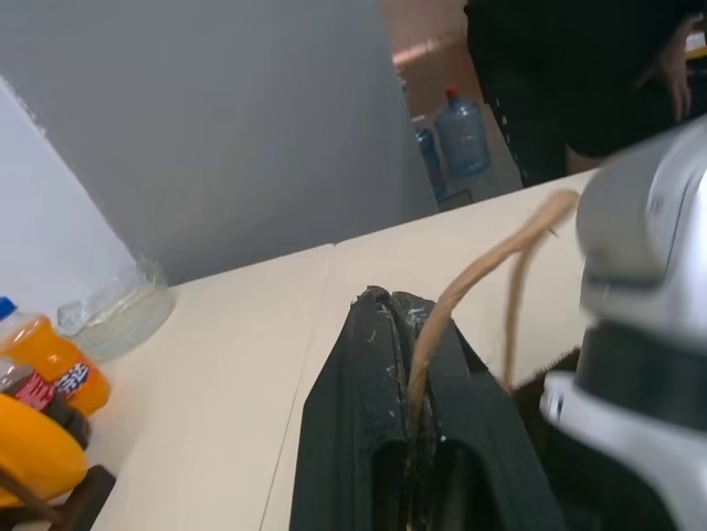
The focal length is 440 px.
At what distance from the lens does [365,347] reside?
70 millimetres

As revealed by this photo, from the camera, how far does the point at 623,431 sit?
12.5 centimetres

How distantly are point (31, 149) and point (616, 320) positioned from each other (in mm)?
809

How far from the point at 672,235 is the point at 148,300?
0.612 metres

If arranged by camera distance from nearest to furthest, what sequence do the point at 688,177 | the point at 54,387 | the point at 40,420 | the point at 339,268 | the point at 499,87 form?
the point at 688,177, the point at 40,420, the point at 54,387, the point at 339,268, the point at 499,87

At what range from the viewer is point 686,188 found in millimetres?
115

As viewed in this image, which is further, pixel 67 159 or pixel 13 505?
pixel 67 159

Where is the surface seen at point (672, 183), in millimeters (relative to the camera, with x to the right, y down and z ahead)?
(87, -23, 118)

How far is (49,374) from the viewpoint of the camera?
0.446 m

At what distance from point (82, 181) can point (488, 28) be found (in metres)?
0.795

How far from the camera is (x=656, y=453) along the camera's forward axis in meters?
0.117

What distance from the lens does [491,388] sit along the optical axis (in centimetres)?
6.3

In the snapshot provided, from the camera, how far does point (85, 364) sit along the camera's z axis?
0.484m

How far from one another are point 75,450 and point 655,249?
0.398 metres

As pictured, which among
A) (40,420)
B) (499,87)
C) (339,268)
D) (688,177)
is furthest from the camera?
(499,87)

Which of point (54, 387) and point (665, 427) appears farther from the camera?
point (54, 387)

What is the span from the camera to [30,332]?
1.446 feet

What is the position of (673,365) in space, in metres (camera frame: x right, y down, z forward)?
(0.089, 0.028, 0.121)

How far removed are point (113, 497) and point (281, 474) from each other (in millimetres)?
168

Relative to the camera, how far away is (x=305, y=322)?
19.12 inches

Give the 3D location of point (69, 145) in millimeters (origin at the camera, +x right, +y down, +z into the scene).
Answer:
(-463, -197, 694)

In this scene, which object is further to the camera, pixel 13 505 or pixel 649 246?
pixel 13 505

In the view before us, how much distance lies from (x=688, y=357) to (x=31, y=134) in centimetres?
84.2
